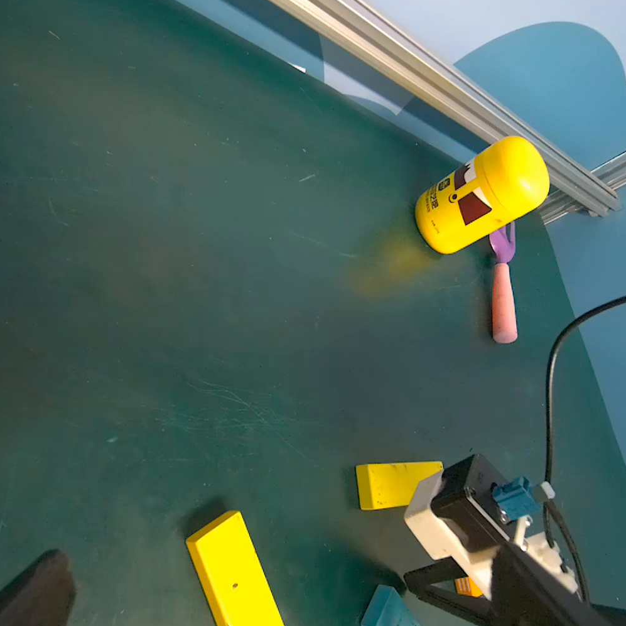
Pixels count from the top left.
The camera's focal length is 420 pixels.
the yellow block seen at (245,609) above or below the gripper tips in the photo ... Below.
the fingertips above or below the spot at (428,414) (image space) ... Below.
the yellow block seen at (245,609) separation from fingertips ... 158 mm.
